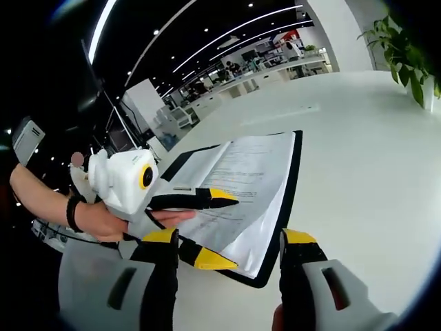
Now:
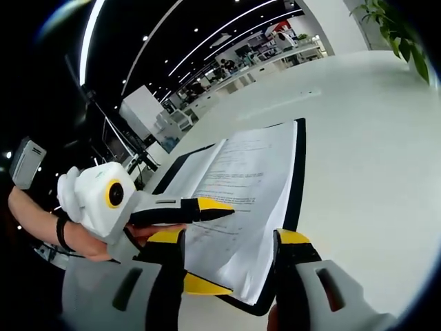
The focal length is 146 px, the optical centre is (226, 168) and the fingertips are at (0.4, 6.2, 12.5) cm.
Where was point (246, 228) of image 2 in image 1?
[249, 215]
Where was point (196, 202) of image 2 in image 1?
[208, 191]
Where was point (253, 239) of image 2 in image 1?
[255, 224]
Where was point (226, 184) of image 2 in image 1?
[231, 180]
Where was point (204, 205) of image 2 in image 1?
[216, 194]
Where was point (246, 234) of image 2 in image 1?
[248, 220]
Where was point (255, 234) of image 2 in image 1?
[257, 221]
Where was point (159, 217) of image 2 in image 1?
[176, 202]
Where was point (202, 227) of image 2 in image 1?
[209, 215]
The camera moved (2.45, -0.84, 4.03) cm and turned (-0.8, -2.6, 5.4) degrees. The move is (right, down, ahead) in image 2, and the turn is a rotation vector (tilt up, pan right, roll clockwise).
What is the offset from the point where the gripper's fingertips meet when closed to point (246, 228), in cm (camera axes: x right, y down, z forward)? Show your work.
Match in image 1: (249, 215)
Lens distortion: small
Corrected for the turn = (249, 215) rotated by (0.8, 2.6, -5.4) degrees = (260, 210)
Shift in y = 210 - 228 = -18 px
Pixels from centre = 210 - 168 = 42 px
Depth = (focal length × move down - pixels from centre × move ahead) / shift = (146 × (-0.84) - 42 × 4.03) / (-18) = (-122.64 - 169.26) / (-18) = -291.9 / (-18) = 16.2 cm
Right of the camera ≈ 2.4 cm
Down from the camera ≈ 7.1 cm
From the fingertips = (right, down, depth) - fingertips = (2.4, 7.1, 16.2) - (0.4, 6.2, 12.5) = (2.0, 0.9, 3.7) cm
Is that point where the fingertips would close? no
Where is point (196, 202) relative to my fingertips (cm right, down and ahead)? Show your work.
Match in image 1: (208, 191)
Lens distortion: small
Corrected for the turn = (208, 191) rotated by (0.8, 2.6, -5.4) degrees = (217, 190)
Shift in x = 217 - 196 = 21 px
Pixels from centre = 217 - 226 = -9 px
Depth = (focal length × move right - pixels from centre × move ahead) / shift = (146 × 2.45 - (-9) × 4.03) / 21 = (357.7 - (-36.27)) / 21 = 393.97 / 21 = 18.8 cm
Right of the camera ≈ -4.0 cm
Down from the camera ≈ 4.5 cm
From the fingertips = (right, down, depth) - fingertips = (-4.0, 4.5, 18.8) - (0.4, 6.2, 12.5) = (-4.4, -1.7, 6.3) cm
Is that point where the fingertips would close? no
